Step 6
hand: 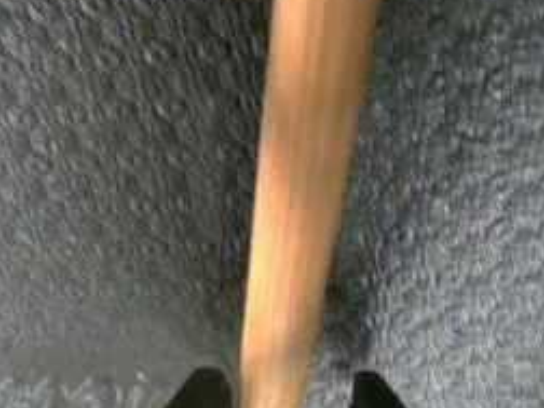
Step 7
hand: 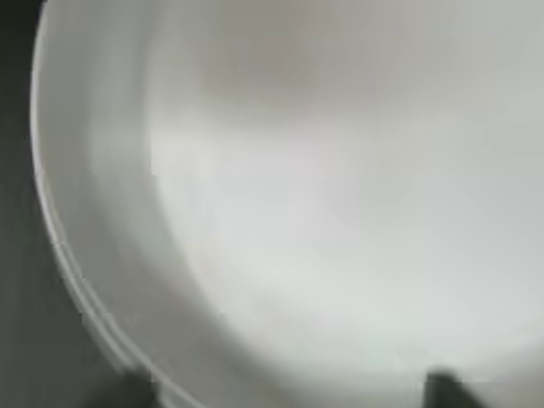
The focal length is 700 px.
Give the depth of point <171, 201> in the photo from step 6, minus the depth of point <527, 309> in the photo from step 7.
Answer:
-8.1 cm
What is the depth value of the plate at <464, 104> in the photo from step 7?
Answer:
roughly 17.8 cm
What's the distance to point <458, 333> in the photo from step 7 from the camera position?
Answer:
roughly 17.5 cm
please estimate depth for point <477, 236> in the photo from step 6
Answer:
roughly 9.1 cm
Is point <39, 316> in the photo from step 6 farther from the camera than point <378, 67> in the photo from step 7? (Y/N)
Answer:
N
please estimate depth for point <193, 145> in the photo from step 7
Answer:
roughly 18.3 cm
